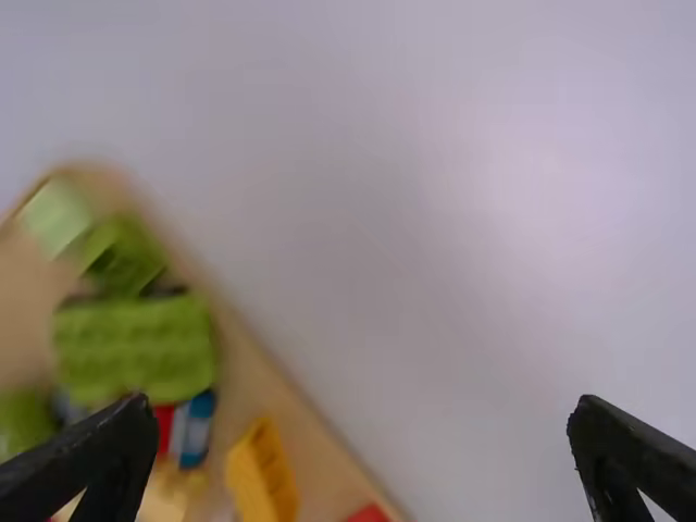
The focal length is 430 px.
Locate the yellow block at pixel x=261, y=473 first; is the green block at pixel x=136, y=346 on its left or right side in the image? left
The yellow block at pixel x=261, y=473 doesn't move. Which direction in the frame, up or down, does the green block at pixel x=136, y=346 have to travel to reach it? down
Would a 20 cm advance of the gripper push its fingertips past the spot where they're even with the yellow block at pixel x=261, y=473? yes
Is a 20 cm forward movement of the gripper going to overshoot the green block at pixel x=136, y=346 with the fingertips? yes
